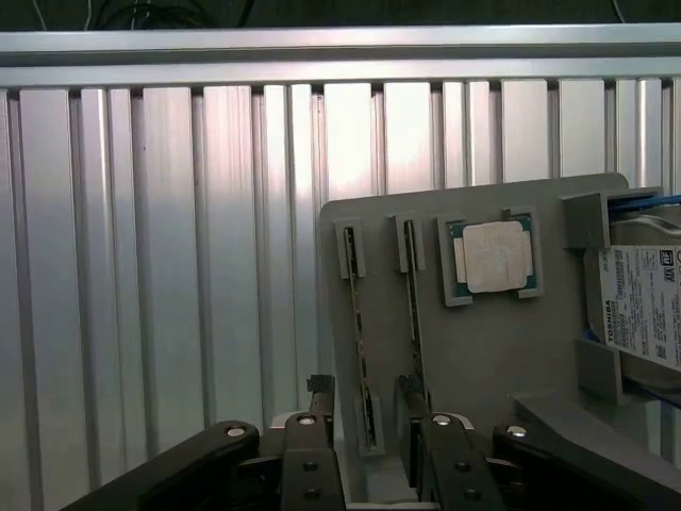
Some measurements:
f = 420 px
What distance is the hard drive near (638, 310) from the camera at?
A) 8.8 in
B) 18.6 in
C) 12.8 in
A) 8.8 in
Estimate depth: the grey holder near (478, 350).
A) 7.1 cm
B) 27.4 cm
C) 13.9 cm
B) 27.4 cm
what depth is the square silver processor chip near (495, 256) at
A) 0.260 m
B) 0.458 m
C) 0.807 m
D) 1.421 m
A) 0.260 m
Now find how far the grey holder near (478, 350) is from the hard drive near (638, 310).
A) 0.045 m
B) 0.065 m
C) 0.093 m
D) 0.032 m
C) 0.093 m
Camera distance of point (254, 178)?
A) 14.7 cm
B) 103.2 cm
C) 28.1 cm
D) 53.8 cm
C) 28.1 cm
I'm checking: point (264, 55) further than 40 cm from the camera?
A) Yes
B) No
B) No
